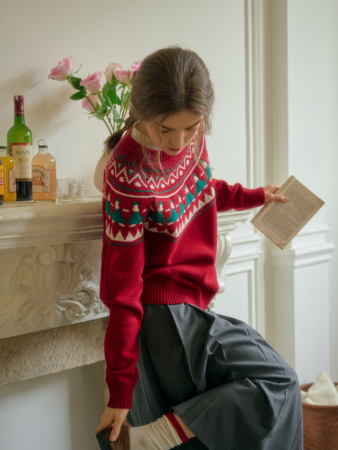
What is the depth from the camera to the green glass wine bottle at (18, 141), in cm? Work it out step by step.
Opposite edges: (20, 95), (20, 201)
Physical size parallel to the image plane ~ 31.6 cm
Apparent size = 201 - 95 = 106 px
Focal length ~ 400 px
Depth = focal length * physical size / apparent size = 400 * 31.6 / 106 = 119.2 cm
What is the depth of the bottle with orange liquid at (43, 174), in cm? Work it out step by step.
Opposite edges: (41, 139), (43, 201)
Physical size parallel to the image plane ~ 18.6 cm
Apparent size = sqrt((43 - 41)**2 + (201 - 139)**2) = 62 px
Depth = focal length * physical size / apparent size = 400 * 18.6 / 62 = 120.0 cm
